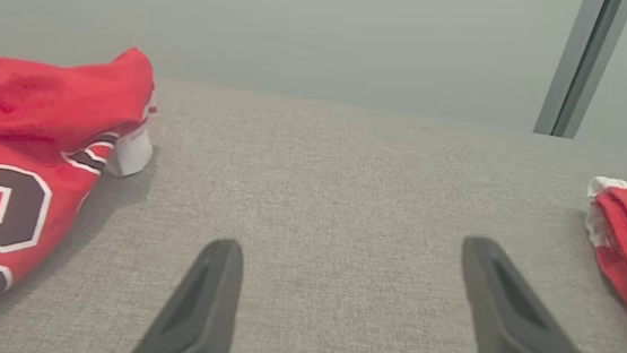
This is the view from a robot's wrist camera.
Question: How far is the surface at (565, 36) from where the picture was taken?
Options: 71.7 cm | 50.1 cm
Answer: 71.7 cm

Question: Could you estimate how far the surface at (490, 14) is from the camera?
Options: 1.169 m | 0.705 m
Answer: 0.705 m

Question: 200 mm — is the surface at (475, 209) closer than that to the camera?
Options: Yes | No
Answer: No

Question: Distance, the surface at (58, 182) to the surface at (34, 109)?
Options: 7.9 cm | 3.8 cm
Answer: 3.8 cm

